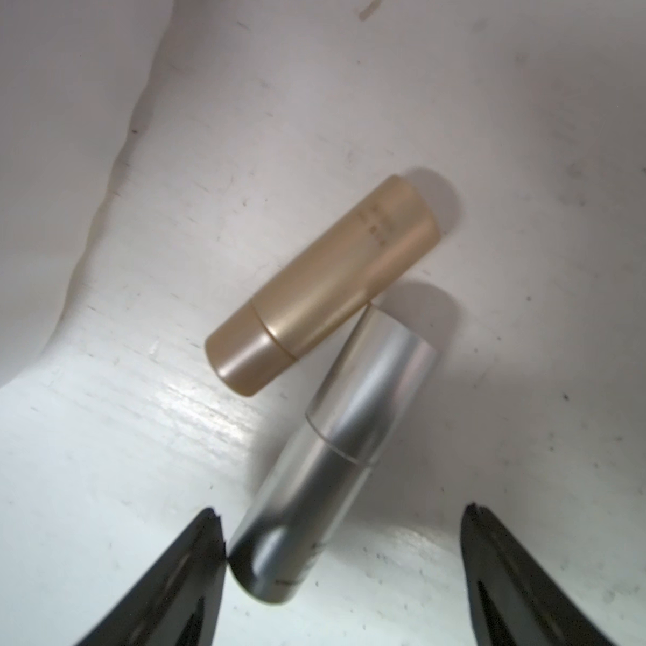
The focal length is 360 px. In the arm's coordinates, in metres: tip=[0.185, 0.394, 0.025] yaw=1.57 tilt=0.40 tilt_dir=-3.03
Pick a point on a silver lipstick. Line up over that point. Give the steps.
Silver lipstick: at (328, 448)
Where the gripper would land: (344, 526)
Offset right in the picture: about -0.004 m
Offset up in the picture: about 0.021 m
Picture right, in the arm's axes = (cos(yaw), sin(yaw)) = (cos(1.57), sin(1.57)) = (0.001, 1.000)
Picture up, in the arm's axes = (-sin(yaw), cos(yaw)) = (-1.000, 0.001)
Move = offset right * picture right + offset up * picture up = -0.004 * (0.001, 1.000) + 0.021 * (-1.000, 0.001) = (-0.021, -0.004) m
New position = tip + move = (0.185, 0.394) + (-0.021, -0.004) = (0.164, 0.390) m
Length of the move = sqrt((-0.021)^2 + (-0.004)^2) = 0.021 m
Lined up before the move (within 0.02 m)? 0.021 >= 0.02, so no
